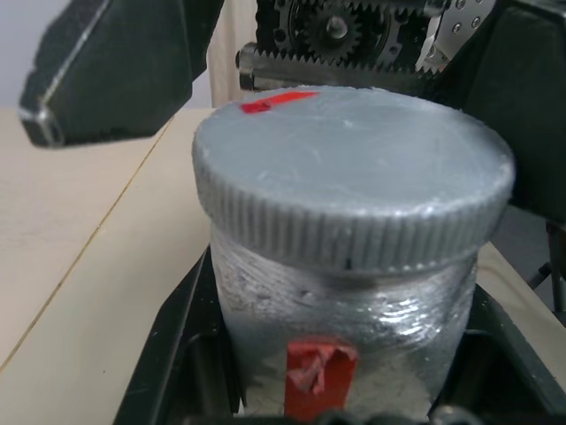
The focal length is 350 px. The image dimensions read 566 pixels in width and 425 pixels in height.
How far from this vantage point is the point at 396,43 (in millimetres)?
98

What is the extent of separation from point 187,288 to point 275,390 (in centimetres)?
2.6

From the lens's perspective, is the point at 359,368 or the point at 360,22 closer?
the point at 359,368

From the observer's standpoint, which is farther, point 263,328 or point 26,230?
point 26,230

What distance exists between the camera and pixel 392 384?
5.8cm

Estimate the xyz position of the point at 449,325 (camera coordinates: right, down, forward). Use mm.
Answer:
(27, 18, 57)

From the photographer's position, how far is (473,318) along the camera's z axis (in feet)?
0.207

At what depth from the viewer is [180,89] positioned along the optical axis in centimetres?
7.6

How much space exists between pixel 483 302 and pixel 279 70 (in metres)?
0.082

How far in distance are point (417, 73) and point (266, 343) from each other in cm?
8.4

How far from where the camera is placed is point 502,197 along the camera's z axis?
52 mm

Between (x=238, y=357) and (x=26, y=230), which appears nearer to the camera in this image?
(x=238, y=357)

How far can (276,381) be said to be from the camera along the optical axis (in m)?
0.061

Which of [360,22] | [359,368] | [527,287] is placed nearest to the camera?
[359,368]

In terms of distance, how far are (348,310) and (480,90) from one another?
0.166 ft

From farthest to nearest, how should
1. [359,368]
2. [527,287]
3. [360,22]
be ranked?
[527,287]
[360,22]
[359,368]

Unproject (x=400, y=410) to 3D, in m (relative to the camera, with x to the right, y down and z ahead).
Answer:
(0.021, 0.035, 0.062)

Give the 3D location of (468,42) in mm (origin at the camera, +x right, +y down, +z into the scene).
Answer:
(40, -37, 74)

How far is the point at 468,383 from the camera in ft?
0.211

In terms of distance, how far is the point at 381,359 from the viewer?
0.183 ft

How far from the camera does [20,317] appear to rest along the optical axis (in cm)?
24.3

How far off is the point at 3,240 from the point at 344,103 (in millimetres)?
362
